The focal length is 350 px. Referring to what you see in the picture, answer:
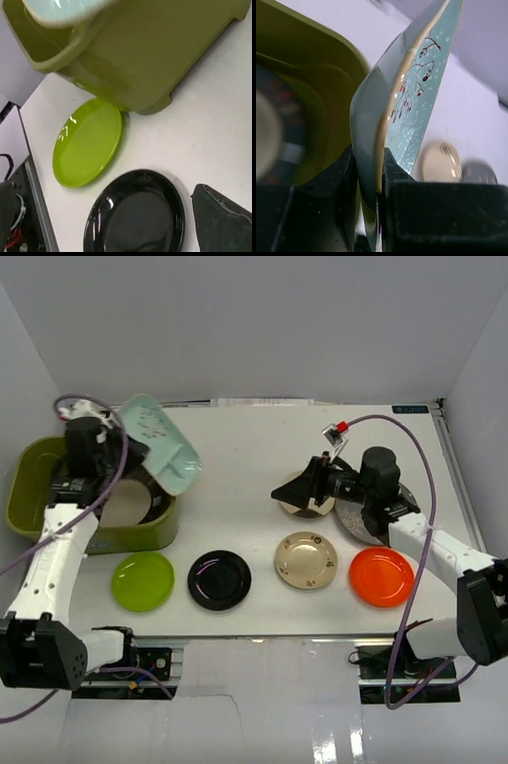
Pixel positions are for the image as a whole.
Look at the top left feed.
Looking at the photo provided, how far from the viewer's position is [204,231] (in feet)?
0.43

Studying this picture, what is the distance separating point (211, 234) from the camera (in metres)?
0.12

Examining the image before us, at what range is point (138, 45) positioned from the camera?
38.6 cm

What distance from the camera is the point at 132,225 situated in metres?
0.41

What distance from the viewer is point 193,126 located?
0.42 meters

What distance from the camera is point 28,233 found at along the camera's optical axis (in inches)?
21.74

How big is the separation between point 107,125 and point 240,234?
0.44m

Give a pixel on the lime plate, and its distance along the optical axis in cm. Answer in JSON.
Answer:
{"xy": [88, 140], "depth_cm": 54.7}

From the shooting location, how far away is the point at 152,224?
391mm

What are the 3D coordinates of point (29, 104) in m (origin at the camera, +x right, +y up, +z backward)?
(-0.214, 0.046, -0.768)

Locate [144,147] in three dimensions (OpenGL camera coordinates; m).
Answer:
(0.025, -0.029, -0.464)

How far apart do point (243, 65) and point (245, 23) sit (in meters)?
0.06

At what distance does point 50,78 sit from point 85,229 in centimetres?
40.5

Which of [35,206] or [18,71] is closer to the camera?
[35,206]

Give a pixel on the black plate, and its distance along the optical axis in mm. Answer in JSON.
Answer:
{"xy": [134, 231], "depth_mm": 403}

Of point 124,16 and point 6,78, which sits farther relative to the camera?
point 6,78

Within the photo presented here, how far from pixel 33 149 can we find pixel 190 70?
1.149 feet

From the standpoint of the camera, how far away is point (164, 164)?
1.403ft

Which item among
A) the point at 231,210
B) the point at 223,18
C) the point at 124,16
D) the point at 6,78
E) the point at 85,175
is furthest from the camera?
the point at 6,78
